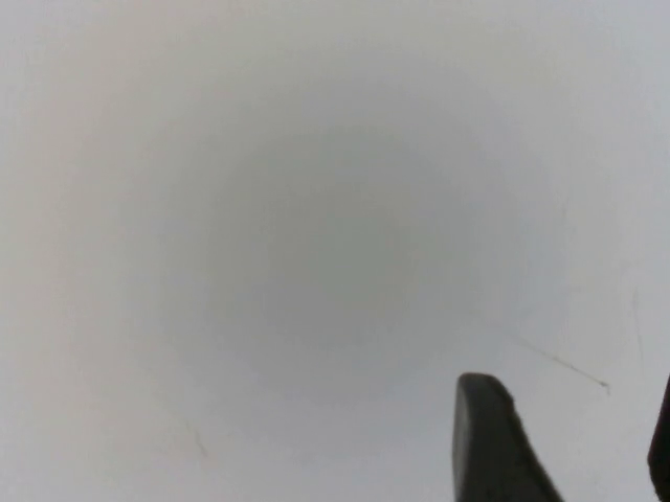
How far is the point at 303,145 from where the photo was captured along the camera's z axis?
0.337m

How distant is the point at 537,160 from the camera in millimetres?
382

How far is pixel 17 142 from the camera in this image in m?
0.282

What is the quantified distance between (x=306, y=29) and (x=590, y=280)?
0.801 feet

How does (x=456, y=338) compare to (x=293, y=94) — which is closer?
(x=293, y=94)

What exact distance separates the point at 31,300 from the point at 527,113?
0.280 meters

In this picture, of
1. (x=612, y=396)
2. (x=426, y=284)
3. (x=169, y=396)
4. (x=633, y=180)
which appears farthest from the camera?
(x=612, y=396)

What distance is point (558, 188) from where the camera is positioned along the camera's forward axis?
0.393 meters

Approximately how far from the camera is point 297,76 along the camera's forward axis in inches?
13.07

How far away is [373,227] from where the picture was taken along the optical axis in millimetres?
355

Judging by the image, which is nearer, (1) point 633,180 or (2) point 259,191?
(2) point 259,191

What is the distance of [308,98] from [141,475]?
8.45 inches

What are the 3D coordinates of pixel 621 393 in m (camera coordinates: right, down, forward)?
(0.197, 0.095, 0.448)

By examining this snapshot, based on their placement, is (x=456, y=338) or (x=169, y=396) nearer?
(x=169, y=396)

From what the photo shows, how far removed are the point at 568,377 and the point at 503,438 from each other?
0.375 meters

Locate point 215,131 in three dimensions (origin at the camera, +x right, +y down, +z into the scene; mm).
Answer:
(-62, -64, 322)

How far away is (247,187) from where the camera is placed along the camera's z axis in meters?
0.329

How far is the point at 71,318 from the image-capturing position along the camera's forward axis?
302mm

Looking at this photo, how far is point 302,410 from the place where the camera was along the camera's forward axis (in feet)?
1.190

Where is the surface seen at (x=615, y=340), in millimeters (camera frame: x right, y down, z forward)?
(189, 56, 439)

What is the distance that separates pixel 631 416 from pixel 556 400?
0.210 feet

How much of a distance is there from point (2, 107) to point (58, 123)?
0.023m

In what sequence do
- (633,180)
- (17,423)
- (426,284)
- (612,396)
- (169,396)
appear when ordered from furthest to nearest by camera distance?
(612,396)
(633,180)
(426,284)
(169,396)
(17,423)
